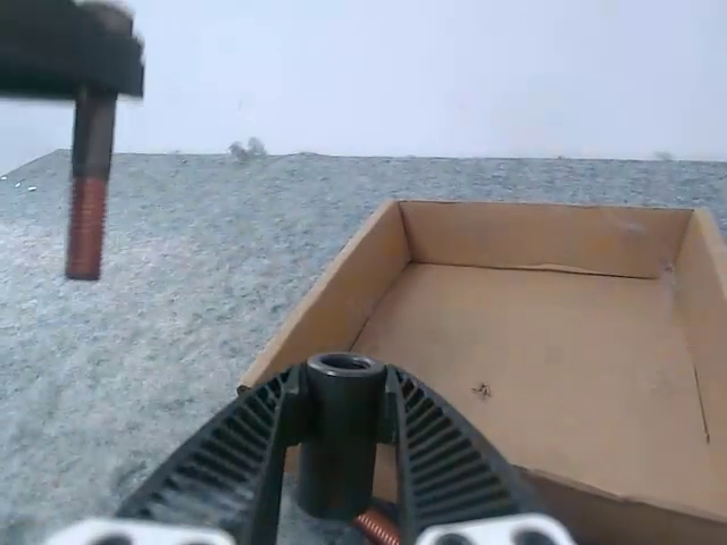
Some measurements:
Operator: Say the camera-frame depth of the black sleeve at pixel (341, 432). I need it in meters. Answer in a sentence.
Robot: The distance between the lens and the black sleeve at pixel (341, 432) is 0.116 m.
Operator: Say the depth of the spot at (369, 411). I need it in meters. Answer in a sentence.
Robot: The distance between the lens and the spot at (369, 411) is 0.118 m.
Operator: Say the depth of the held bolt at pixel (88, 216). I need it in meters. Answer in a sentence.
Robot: The distance between the lens and the held bolt at pixel (88, 216) is 0.130 m.
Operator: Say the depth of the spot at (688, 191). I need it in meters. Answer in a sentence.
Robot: The distance between the lens and the spot at (688, 191) is 0.325 m.
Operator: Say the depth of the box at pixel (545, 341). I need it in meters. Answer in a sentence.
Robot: The distance between the lens and the box at pixel (545, 341) is 0.230 m.
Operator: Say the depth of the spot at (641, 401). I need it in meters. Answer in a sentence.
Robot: The distance between the lens and the spot at (641, 401) is 0.195 m.
